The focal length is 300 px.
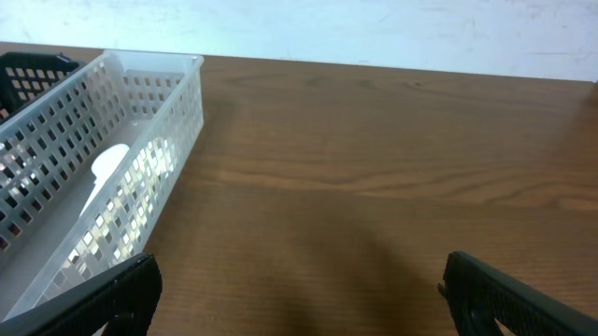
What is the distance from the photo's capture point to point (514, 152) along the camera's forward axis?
0.40 metres

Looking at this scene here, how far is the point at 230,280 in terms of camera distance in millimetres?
247

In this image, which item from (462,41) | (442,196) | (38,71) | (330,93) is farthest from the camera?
(462,41)

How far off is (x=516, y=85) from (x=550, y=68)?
0.09 meters

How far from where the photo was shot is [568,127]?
0.45 metres

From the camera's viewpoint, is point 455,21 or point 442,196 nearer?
point 442,196

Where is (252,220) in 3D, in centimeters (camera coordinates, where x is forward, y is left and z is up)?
(29.4, 4.2, -5.2)

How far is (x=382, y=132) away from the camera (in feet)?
1.37

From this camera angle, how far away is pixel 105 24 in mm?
558

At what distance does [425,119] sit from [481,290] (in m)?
0.41

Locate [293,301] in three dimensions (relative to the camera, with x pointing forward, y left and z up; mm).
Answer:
(237, 2, -105)

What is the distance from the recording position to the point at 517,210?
0.32 m

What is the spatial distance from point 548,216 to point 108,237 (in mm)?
408

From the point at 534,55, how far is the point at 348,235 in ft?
1.79

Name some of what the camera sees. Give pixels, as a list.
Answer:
- white basket [104, 177]

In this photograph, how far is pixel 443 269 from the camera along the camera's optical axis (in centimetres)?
26.3

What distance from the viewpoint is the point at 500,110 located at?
480 millimetres

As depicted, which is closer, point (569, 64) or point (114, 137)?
point (114, 137)
